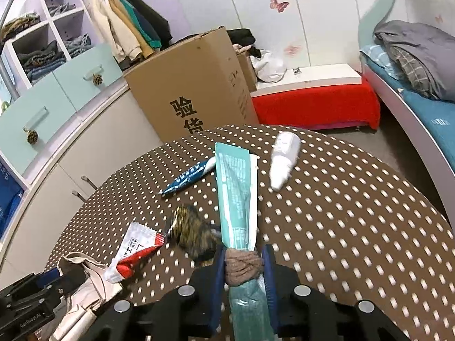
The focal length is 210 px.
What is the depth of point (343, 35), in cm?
98.4
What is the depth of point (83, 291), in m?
0.153
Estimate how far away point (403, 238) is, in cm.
12.3
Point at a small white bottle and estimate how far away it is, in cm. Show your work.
Location: (286, 149)
Edge pixels: (271, 159), (295, 164)
Apparent span = sqrt((295 - 271)**2 + (164 - 159)**2) = 25 px
Actual span ~ 2.3 cm
Distance = focal length * actual span / apparent span = 210 * 2.3 / 25 = 19.3 cm
